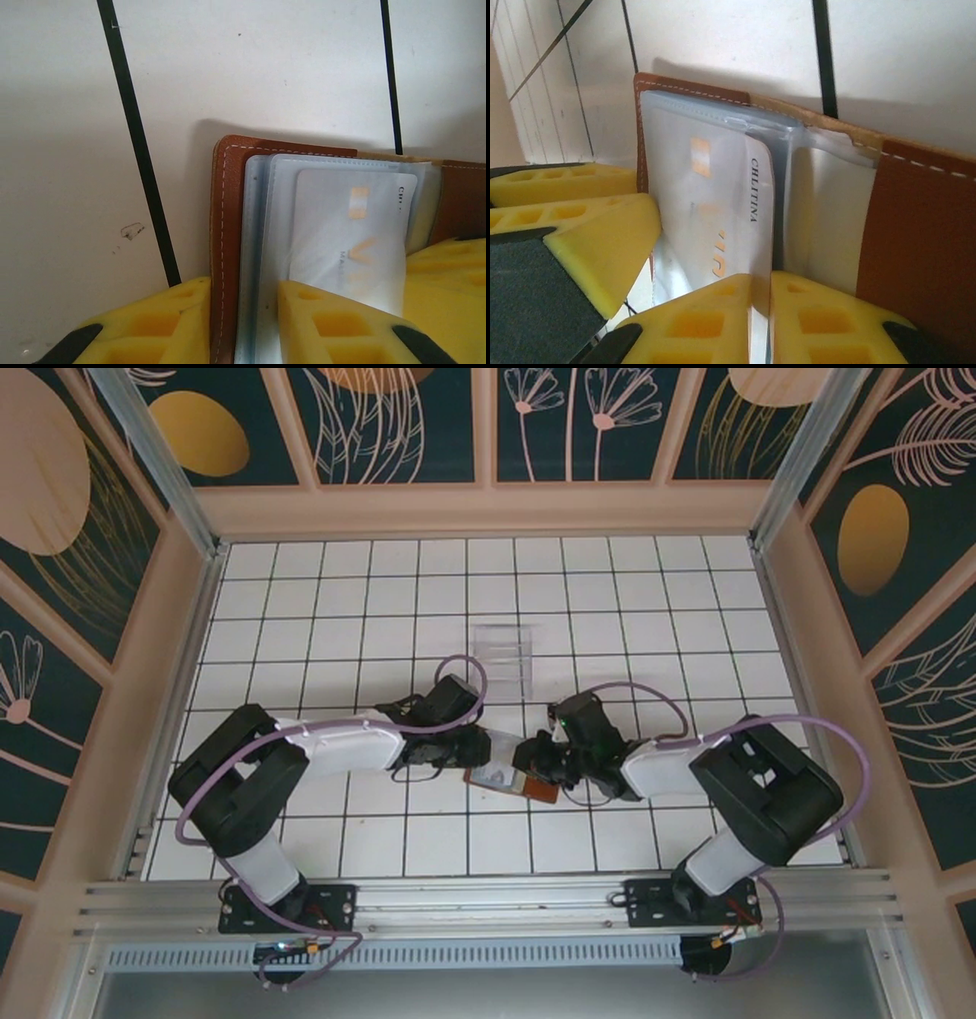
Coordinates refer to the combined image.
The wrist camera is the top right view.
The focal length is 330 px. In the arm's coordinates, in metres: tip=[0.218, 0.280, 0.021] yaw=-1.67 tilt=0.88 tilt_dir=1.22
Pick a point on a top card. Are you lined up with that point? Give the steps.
Top card: at (725, 208)
Spot straight below the gripper: (760, 290)
Offset right in the image ~ -0.010 m
Offset up in the image ~ 0.023 m
Image right, in the arm's axes = (cos(yaw), sin(yaw)) = (cos(-1.67), sin(-1.67)) = (-0.099, -0.995)
Image up, in the arm's axes = (-sin(yaw), cos(yaw)) = (0.995, -0.099)
Move = offset right * image right + offset up * image up = -0.010 * (-0.099, -0.995) + 0.023 * (0.995, -0.099) = (0.024, 0.008) m
Goal = tip + move = (0.218, 0.280) + (0.024, 0.008) = (0.242, 0.288) m
Distance to move = sqrt(0.024**2 + 0.008**2) = 0.025 m
Lined up (within 0.02 m)? 0.025 >= 0.02, so no
